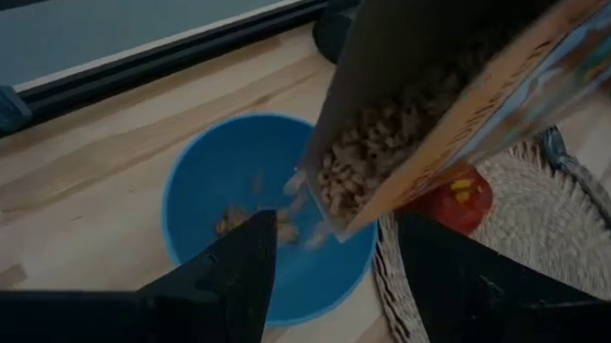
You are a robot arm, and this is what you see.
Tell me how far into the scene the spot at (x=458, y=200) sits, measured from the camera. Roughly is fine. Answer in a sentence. The spot at (x=458, y=200) has a depth from the camera of 28 cm.
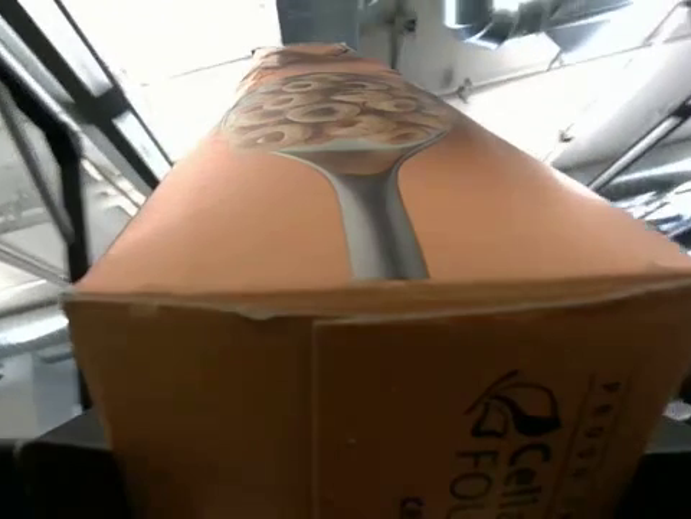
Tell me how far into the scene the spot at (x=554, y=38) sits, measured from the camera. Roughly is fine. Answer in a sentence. The spot at (x=554, y=38) has a depth from the camera of 272 cm.
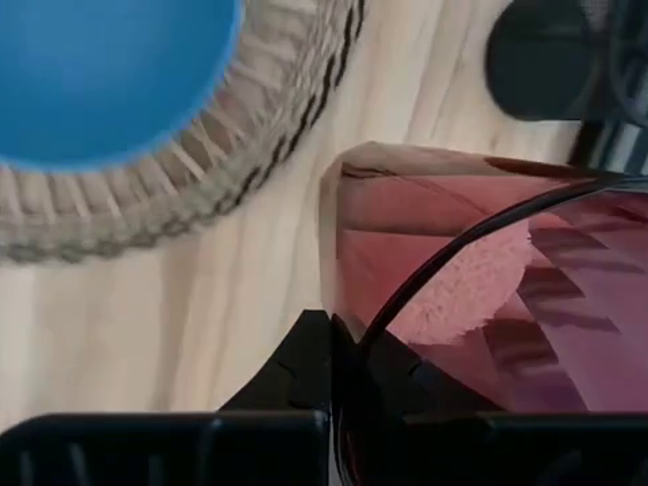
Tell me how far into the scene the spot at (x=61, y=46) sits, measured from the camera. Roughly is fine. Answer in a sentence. The spot at (x=61, y=46) has a depth from the camera of 20 cm.
